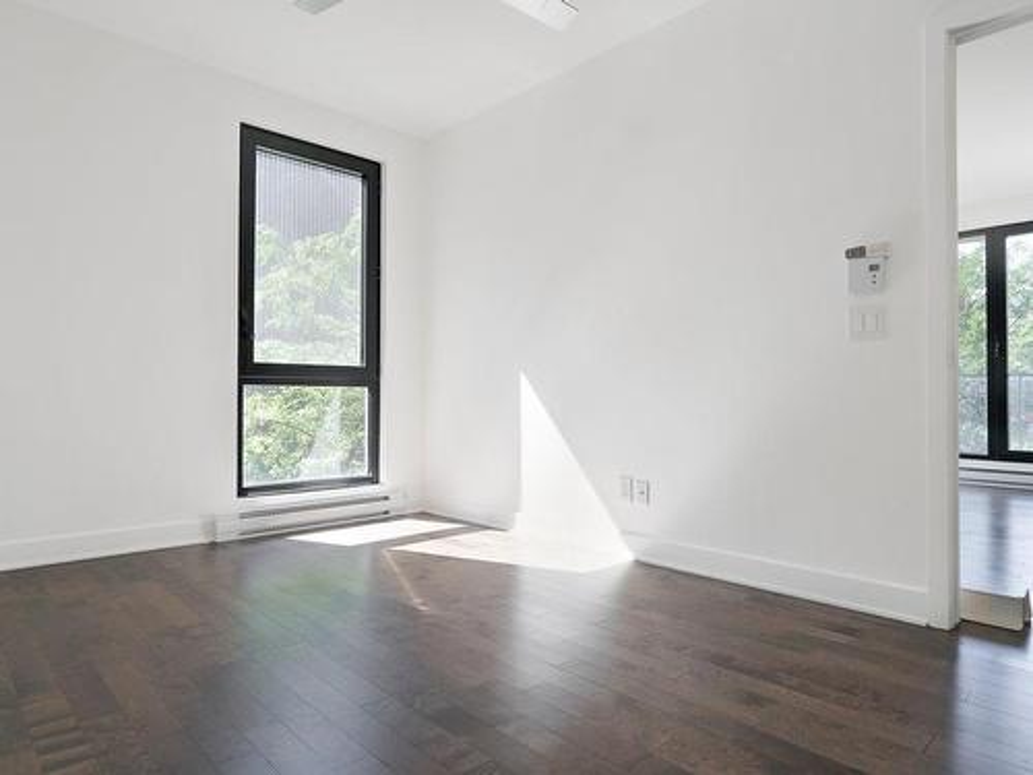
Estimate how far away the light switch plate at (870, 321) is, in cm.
285.7
